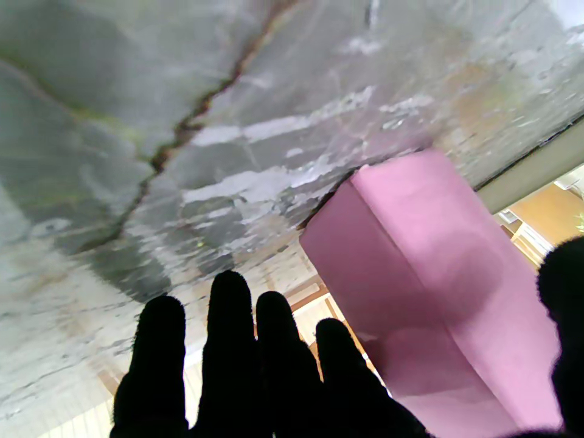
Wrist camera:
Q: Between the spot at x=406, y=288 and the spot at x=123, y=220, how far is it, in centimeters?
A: ~9.1cm
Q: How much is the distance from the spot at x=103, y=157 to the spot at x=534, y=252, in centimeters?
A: ~69.3cm
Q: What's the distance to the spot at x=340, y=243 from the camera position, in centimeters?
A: ~13.9cm
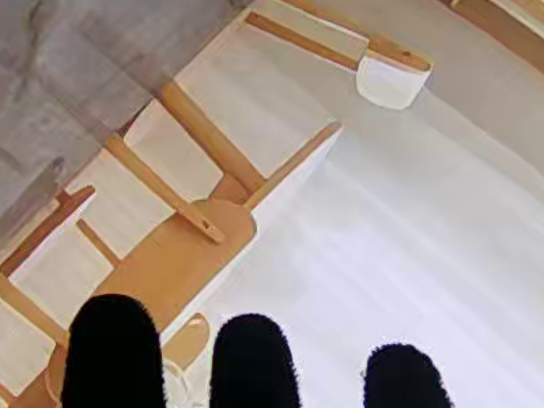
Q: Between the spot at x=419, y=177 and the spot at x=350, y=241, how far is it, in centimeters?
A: ~6.8cm
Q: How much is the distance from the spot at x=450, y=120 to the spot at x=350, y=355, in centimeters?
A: ~18.5cm
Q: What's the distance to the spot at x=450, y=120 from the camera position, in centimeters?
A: ~53.3cm
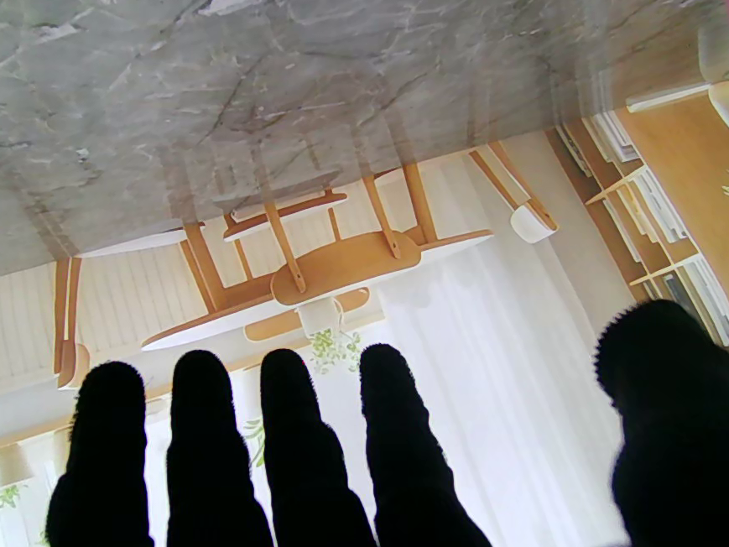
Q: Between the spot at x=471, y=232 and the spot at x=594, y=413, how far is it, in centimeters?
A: ~24.0cm
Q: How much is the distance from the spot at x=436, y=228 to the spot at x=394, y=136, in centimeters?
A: ~15.6cm
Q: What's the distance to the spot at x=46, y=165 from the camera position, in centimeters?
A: ~26.1cm
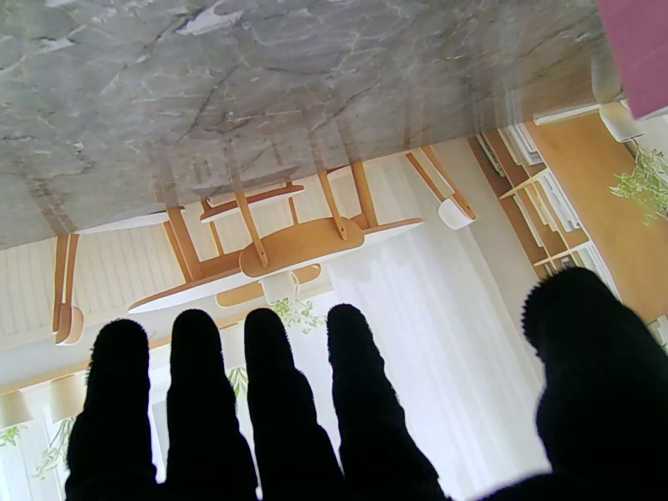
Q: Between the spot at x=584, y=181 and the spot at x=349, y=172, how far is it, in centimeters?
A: ~37.8cm
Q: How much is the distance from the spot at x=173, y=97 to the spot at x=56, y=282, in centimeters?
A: ~36.2cm
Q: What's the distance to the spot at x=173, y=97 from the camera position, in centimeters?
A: ~23.1cm
